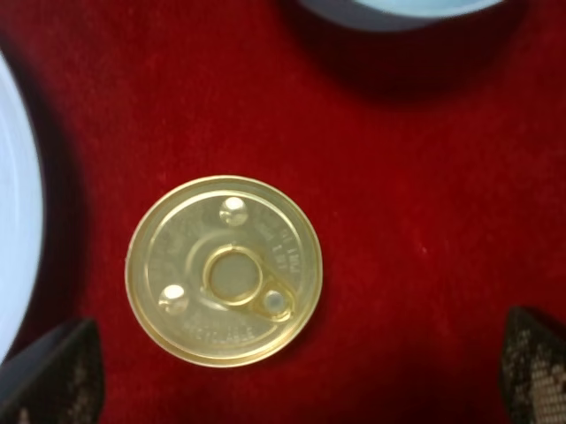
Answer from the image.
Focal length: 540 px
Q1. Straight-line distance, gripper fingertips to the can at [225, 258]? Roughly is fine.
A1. 7 cm

